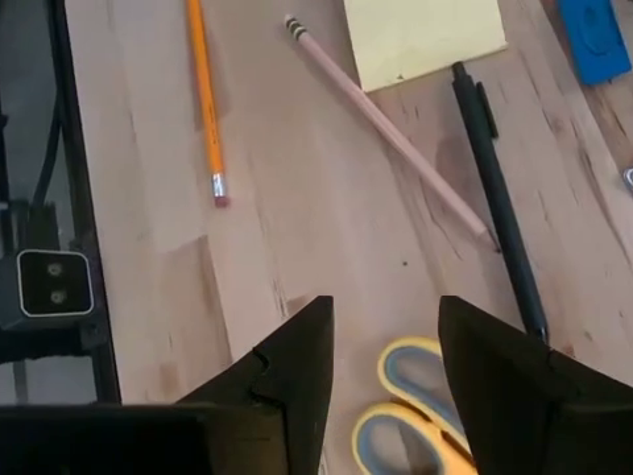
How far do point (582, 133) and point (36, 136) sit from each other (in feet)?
7.030

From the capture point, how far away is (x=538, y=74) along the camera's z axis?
0.195m

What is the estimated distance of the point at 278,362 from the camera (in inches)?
2.73

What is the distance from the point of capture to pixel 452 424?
0.191 metres

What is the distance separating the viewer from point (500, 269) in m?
0.192

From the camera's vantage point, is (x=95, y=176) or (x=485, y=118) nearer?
(x=485, y=118)

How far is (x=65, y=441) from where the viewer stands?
0.036 meters

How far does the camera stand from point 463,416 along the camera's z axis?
87mm

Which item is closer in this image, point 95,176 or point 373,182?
point 373,182

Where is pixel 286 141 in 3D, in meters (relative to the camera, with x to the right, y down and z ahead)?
(-0.017, -0.056, 0.256)

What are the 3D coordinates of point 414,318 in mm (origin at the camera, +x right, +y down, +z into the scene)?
(49, 40, 208)

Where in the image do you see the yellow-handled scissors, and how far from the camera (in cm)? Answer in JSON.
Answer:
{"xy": [404, 422], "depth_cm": 20.4}

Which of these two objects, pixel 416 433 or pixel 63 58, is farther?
pixel 63 58

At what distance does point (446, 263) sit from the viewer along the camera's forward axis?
204mm

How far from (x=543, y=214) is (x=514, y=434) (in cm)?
14.8

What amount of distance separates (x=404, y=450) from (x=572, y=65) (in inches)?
7.82

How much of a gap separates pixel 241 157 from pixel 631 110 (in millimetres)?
206

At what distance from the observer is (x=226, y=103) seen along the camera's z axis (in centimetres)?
28.1
